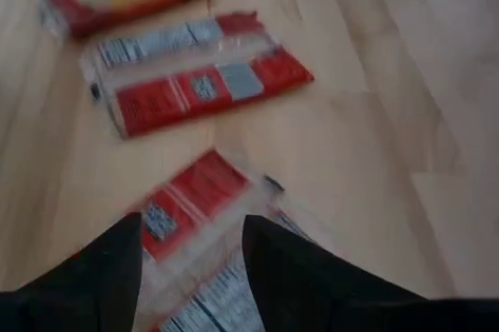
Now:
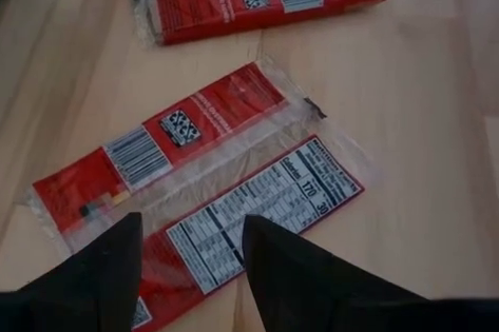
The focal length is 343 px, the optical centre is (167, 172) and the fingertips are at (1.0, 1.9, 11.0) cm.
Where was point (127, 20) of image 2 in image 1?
[90, 118]
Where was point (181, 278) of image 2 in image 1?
out of view
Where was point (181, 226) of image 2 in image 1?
[173, 320]
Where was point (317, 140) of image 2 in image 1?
[281, 215]
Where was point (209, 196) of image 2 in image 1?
[195, 285]
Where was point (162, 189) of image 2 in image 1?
[151, 284]
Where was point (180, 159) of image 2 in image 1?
[163, 252]
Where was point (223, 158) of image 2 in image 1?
[202, 245]
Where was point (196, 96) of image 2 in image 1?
[169, 188]
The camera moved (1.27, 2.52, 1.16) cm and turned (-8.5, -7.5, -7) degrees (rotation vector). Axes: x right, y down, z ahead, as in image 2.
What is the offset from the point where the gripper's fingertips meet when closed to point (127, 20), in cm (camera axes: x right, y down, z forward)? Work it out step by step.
In image 1: (90, 118)
Lens distortion: small
Corrected for the turn = (90, 118) rotated by (8.5, 7.5, 7) degrees = (144, 59)
Shift in y = 59 − 20 = 39 px
Pixels from centre = 59 − 172 = -113 px
Depth = (focal length × move down − pixels from centre × move ahead) ÷ shift = (343 × 2.52 − (-113) × 1.16) ÷ 39 = (864.36 − (-131.08)) ÷ 39 = 995.44 ÷ 39 = 25.5 cm
Right of the camera = (x − centre x) × depth ÷ focal length = (127 − 167) × 25.5 ÷ 343 = -3.0 cm
Down from the camera = (y − centre y) × depth ÷ focal length = (20 − 172) × 25.5 ÷ 343 = -11.3 cm
Offset = (right, down, depth) − fingertips = (-3.0, -11.3, 25.5) − (1.0, 1.9, 11.0) = (-4.0, -13.2, 14.5) cm
Between the fingers? no
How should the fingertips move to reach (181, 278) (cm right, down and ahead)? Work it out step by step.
In image 1: out of view, so can't triangulate
Depth by eye ≈ 17.1 cm
Right of the camera = (x − centre x) × depth ÷ focal length = (181 − 167) × 17.1 ÷ 343 = 0.7 cm
Down from the camera = (y − centre y) × depth ÷ focal length = (278 − 172) × 17.1 ÷ 343 = 5.3 cm
Offset = (right, down, depth) − fingertips = (0.7, 5.3, 17.1) − (1.0, 1.9, 11.0) = (-0.3, 3.4, 6.1) cm
Between the fingers? no
